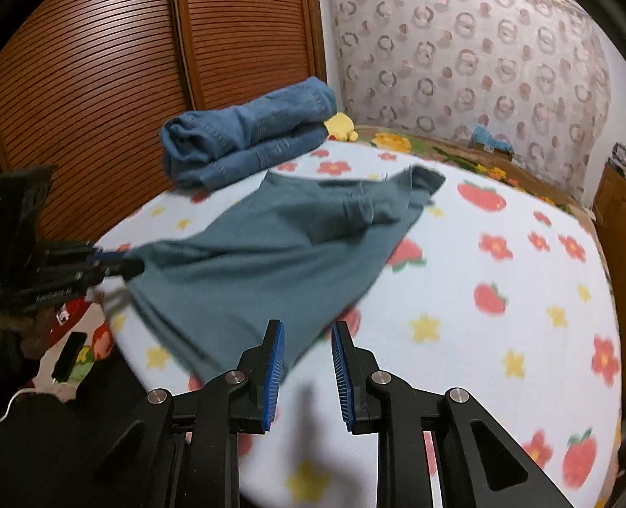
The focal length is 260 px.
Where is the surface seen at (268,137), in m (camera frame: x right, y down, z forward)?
(-0.073, -0.192, 0.404)

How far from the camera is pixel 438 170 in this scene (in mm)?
343

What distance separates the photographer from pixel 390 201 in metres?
0.23

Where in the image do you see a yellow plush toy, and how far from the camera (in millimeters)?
[340, 127], 1110 millimeters

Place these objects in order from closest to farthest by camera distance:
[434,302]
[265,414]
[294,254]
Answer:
[265,414] < [434,302] < [294,254]

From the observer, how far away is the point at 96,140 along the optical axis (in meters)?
0.52

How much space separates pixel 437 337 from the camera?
0.511ft

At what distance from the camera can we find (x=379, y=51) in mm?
1508

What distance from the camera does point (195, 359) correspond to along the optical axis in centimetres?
15.6

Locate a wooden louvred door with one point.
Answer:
(98, 81)

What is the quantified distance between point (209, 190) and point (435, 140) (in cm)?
126.2

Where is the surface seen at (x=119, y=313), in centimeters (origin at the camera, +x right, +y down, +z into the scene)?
(-18.5, 5.5, 19.9)

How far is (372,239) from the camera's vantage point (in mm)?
211

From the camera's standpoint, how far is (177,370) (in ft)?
0.51

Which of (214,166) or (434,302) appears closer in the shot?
(434,302)

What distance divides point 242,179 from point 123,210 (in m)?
0.58

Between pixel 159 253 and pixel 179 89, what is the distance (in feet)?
2.57

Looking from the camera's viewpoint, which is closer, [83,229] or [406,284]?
[406,284]

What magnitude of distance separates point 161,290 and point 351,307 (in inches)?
6.08
